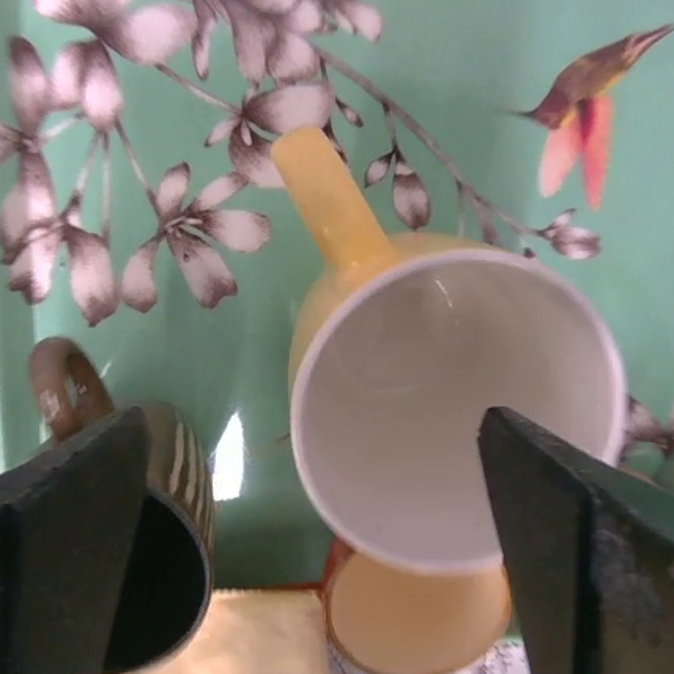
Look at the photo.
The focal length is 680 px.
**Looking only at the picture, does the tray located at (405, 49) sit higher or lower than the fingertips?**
The tray located at (405, 49) is higher in the picture.

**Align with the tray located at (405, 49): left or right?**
The tray located at (405, 49)? right.

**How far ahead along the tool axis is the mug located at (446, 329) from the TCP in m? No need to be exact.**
Around 0.08 m to go.

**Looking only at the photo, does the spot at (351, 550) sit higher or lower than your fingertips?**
In the photo, the spot at (351, 550) appears lower than the fingertips.

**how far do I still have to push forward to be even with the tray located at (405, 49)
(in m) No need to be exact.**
Estimated 0.15 m.

